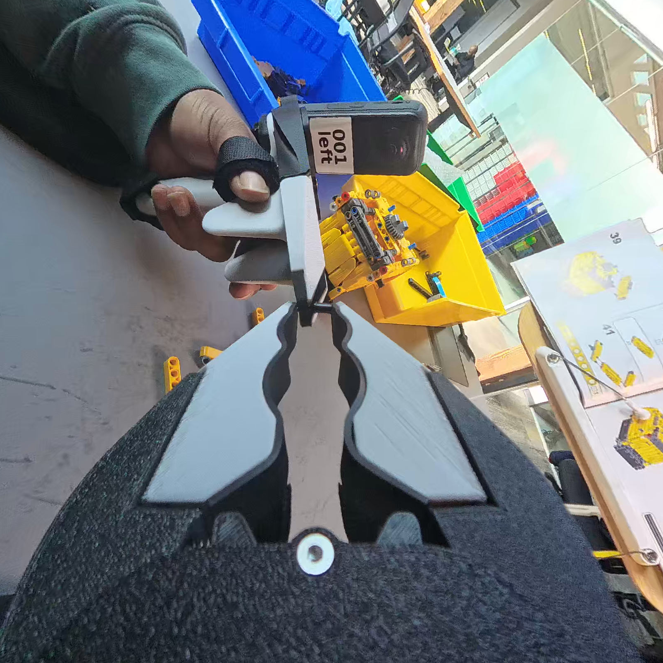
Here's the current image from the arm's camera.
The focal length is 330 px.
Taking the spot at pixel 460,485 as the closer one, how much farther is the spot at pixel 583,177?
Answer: 405.3 centimeters
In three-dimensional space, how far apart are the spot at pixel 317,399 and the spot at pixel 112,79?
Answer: 27.5 centimeters
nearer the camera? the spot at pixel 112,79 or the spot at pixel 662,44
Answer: the spot at pixel 112,79
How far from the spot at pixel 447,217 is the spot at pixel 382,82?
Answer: 362.0 centimeters
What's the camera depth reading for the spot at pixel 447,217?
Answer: 64.0 centimeters
